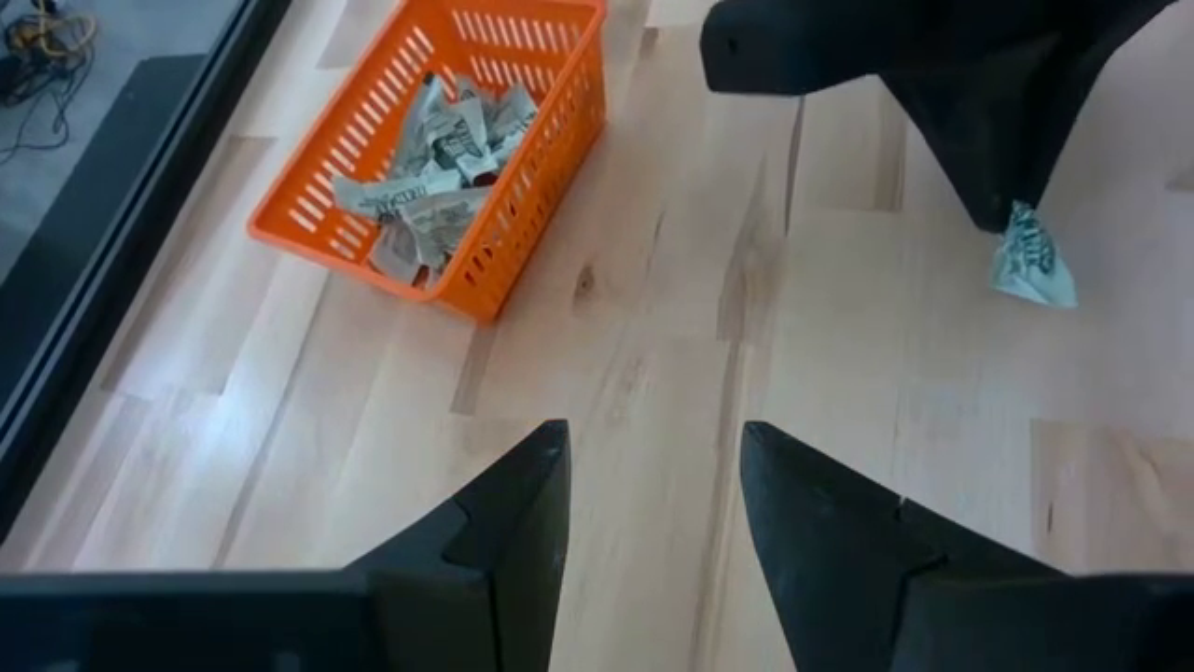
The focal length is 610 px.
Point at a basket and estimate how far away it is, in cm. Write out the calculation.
Position in the image: (508, 40)
Endpoints: (349, 75), (562, 194)
Span in pixels = sqrt((562 - 349)^2 + (194 - 75)^2) = 244 px
Real span ≈ 11.5 cm
Distance = focal length * real span / span in pixels = 610 * 11.5 / 244 = 28.8 cm
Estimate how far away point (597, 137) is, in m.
0.300
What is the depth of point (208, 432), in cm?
29.6
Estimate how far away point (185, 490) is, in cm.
28.6
